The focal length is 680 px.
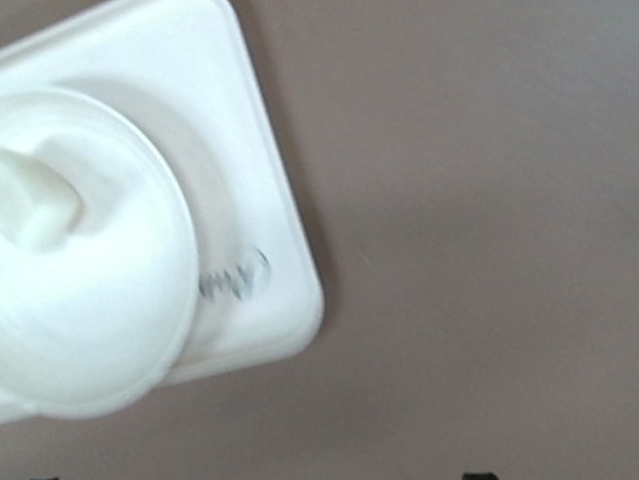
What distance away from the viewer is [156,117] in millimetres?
394

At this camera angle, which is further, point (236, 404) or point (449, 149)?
point (236, 404)

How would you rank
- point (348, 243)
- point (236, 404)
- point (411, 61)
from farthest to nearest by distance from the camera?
1. point (236, 404)
2. point (348, 243)
3. point (411, 61)

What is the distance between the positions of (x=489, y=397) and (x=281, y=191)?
0.162 m

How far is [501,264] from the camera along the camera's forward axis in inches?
14.23

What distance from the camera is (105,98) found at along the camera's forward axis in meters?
0.401

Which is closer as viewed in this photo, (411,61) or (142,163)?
(411,61)

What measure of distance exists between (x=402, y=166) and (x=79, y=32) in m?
0.207

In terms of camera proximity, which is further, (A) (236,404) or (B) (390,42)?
(A) (236,404)

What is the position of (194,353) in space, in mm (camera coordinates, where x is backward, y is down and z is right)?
(-412, 69, -76)

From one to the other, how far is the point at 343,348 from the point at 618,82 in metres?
0.202

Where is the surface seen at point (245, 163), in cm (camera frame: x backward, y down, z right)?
(-38.5, -4.4, -4.2)

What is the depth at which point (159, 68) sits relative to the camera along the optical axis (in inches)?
15.29

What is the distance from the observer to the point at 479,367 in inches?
14.67

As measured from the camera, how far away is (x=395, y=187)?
37.0cm

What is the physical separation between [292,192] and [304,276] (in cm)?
4.8

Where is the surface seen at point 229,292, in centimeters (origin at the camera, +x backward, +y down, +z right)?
(-40.0, 3.1, -5.3)

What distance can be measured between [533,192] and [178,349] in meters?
0.225

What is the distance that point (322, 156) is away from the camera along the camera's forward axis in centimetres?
37.7

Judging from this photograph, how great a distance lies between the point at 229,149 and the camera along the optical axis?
386mm

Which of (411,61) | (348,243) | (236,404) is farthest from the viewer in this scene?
(236,404)

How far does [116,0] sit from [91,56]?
0.037 m

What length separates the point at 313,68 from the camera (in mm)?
371
